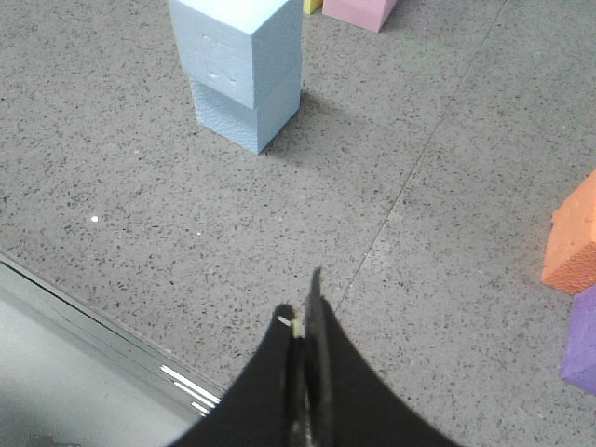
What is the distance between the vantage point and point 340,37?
17.29 inches

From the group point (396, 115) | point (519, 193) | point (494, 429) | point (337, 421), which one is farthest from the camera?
point (396, 115)

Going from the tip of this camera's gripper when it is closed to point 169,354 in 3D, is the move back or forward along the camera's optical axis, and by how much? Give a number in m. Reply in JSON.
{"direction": "forward", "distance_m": 0.161}

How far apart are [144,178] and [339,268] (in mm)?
159

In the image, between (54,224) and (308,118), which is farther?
(308,118)

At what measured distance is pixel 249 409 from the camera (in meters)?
0.071

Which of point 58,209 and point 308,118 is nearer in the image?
point 58,209

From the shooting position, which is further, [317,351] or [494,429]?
[494,429]

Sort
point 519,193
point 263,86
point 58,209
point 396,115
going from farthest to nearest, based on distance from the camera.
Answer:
1. point 396,115
2. point 519,193
3. point 58,209
4. point 263,86

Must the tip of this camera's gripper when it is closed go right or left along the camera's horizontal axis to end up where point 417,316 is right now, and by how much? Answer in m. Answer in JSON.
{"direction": "right", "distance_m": 0.076}

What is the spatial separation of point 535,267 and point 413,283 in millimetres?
88

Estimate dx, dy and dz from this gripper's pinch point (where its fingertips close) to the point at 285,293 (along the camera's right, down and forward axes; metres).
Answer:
(-0.009, 0.021, 0.184)

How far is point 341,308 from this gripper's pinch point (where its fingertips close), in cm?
18.6

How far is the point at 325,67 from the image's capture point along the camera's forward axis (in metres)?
0.417

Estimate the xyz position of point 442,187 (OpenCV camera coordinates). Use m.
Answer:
(0.113, -0.019, 0.353)

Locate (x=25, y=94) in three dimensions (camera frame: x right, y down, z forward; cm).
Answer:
(-22.2, -9.7, 38.1)

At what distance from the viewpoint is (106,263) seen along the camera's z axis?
1.006ft

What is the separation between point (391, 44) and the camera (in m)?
0.438

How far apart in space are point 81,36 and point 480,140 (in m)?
0.364

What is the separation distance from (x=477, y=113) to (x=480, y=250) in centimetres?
13.6

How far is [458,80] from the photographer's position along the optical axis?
417 millimetres

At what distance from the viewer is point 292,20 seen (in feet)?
0.952

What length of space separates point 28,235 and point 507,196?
345 mm

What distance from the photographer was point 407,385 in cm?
27.5

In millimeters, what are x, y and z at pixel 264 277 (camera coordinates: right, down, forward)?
(-21, 44, 306)

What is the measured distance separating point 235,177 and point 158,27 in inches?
7.44

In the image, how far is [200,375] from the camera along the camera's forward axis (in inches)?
10.71
